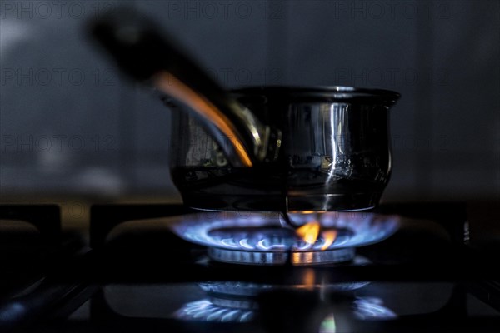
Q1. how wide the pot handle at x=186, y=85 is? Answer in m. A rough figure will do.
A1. ~0.02 m

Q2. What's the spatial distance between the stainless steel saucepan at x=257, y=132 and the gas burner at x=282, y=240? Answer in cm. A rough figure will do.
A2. ~12 cm

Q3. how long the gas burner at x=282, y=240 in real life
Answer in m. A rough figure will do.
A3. ~0.14 m

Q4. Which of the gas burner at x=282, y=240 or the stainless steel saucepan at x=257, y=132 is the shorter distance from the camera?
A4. the stainless steel saucepan

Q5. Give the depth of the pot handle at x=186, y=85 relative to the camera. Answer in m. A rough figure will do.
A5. ~0.45 m

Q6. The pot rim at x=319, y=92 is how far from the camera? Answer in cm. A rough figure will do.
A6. ~51 cm

